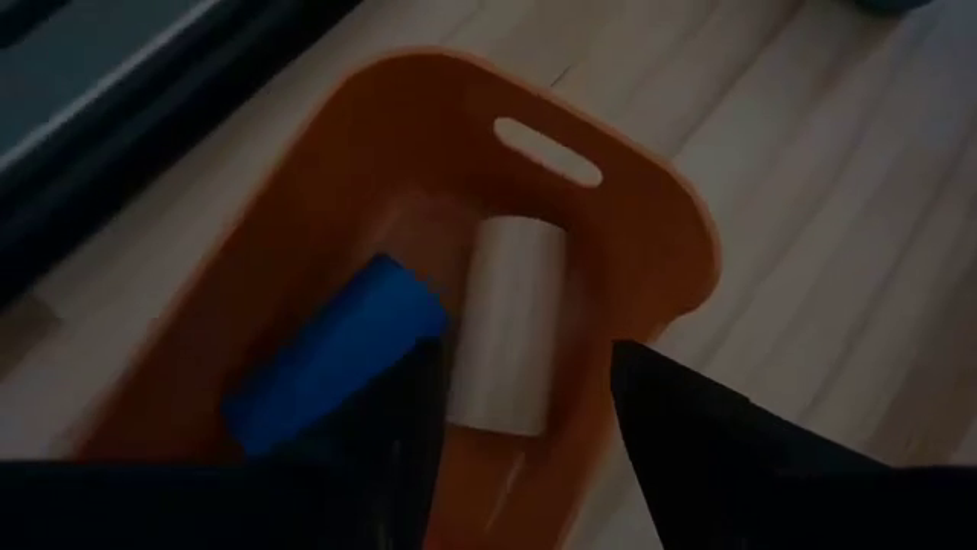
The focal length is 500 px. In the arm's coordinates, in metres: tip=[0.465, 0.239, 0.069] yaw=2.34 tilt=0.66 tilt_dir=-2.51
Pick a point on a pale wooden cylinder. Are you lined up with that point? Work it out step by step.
Pale wooden cylinder: at (507, 342)
Going straight down, the gripper lands at: (524, 376)
Error right in the picture ≈ -0.004 m
Error up in the picture ≈ 0.008 m
Picture right, in the arm's axes = (cos(yaw), sin(yaw)) = (cos(2.34), sin(2.34)) = (-0.696, 0.718)
Picture up, in the arm's axes = (-sin(yaw), cos(yaw)) = (-0.718, -0.696)
Move = error right × picture right + error up × picture up = -0.004 × (-0.696, 0.718) + 0.008 × (-0.718, -0.696) = (-0.003, -0.008) m
Goal = tip + move = (0.465, 0.239) + (-0.003, -0.008) = (0.462, 0.231) m
Distance to move = √((-0.003)² + (-0.008)²) = 0.009 m
Lined up (within 0.02 m)? 0.009 < 0.02, so yes
